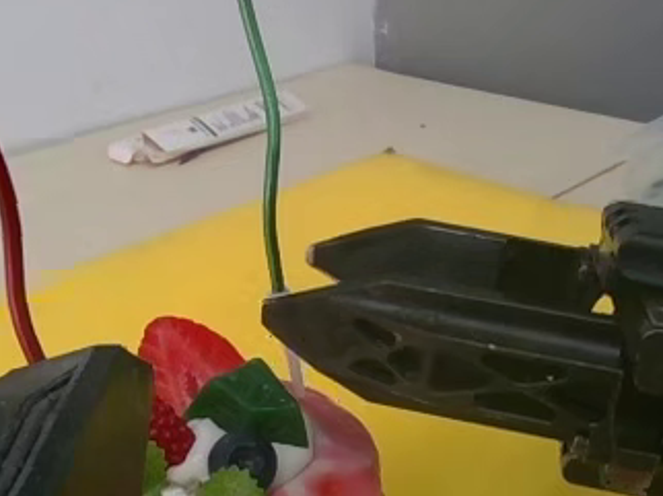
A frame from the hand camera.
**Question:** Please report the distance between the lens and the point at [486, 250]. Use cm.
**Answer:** around 18.6 centimetres

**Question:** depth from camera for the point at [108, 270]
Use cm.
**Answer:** around 45.3 centimetres

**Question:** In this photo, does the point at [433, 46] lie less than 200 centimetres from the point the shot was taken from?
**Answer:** yep

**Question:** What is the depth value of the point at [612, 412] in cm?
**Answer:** around 15.6 centimetres

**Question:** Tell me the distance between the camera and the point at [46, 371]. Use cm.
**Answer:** around 8.3 centimetres

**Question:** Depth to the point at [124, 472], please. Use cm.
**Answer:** around 8.7 centimetres

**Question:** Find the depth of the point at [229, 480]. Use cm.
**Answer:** around 16.4 centimetres

